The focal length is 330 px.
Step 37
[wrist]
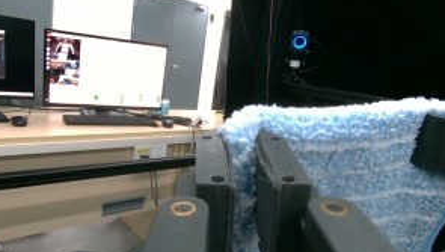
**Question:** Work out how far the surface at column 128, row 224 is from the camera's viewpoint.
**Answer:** Approximately 2.01 m

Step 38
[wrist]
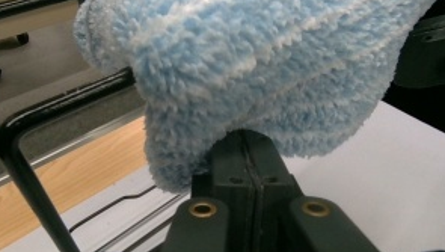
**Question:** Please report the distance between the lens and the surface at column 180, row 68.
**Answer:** Approximately 0.08 m

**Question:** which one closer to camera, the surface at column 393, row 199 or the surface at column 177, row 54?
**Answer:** The surface at column 177, row 54

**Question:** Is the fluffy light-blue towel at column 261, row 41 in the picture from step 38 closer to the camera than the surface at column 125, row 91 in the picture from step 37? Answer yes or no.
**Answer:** Yes

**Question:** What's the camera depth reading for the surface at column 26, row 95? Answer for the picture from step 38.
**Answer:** Approximately 1.42 m

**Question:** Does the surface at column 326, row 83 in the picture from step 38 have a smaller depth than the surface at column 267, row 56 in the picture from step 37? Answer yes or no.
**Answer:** Yes

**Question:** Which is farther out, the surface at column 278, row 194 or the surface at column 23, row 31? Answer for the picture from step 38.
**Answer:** The surface at column 23, row 31

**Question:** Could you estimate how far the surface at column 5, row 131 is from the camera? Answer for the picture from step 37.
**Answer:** Approximately 1.19 m

